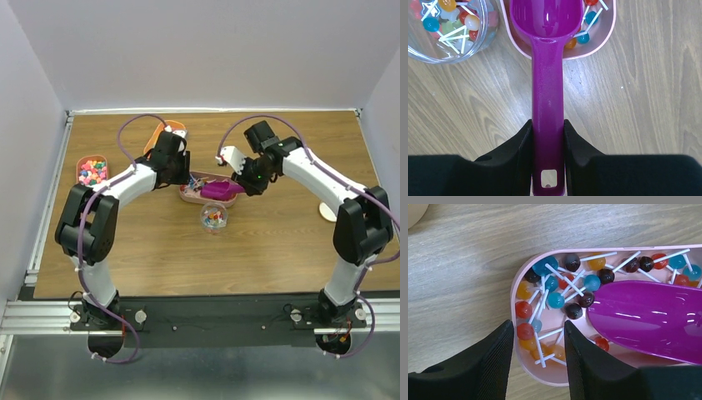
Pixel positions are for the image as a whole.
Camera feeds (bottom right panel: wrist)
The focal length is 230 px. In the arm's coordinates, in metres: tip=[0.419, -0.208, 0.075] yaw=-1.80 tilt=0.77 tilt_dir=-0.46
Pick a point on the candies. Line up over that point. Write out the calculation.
Candies: at (555, 300)
Going straight down, the gripper lands at: (529, 313)
Offset right in the image ≈ 0.023 m
Offset up in the image ≈ 0.008 m
Image right, in the arm's axes = (cos(yaw), sin(yaw)) = (cos(-1.80), sin(-1.80)) = (-0.227, -0.974)
Image up, in the arm's axes = (-sin(yaw), cos(yaw)) = (0.974, -0.227)
Move = offset right * image right + offset up * image up = 0.023 * (-0.227, -0.974) + 0.008 * (0.974, -0.227) = (0.003, -0.024) m
New position = tip + move = (0.419, -0.208) + (0.003, -0.024) = (0.422, -0.232) m
Distance to move = sqrt(0.003^2 + (-0.024)^2) = 0.024 m
Lined up to begin with (within 0.02 m)? 0.024 >= 0.02, so no
